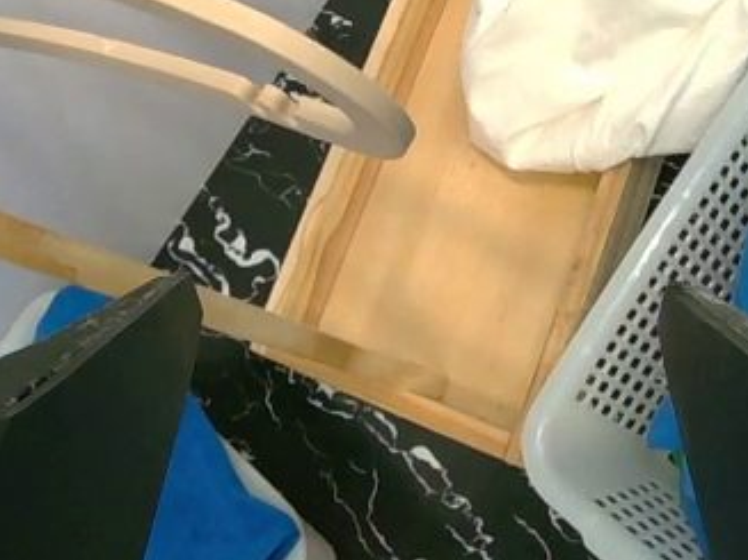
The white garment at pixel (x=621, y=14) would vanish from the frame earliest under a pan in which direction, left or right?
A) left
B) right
A
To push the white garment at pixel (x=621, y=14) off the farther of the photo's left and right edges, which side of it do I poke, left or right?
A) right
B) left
A
